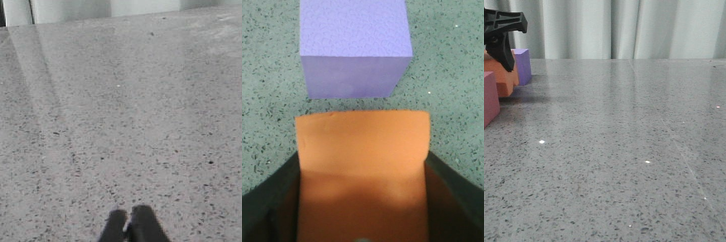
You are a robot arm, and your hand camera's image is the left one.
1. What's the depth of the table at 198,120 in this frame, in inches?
Somewhere near 13.1 in.
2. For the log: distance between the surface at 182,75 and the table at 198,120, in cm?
Roughly 10.3 cm in a straight line.
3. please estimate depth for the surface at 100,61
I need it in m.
Depth: 0.496 m.
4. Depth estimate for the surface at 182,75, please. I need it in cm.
That's 42.3 cm.
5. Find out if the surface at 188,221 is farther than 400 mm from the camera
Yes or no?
No
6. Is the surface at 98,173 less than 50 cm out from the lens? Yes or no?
Yes
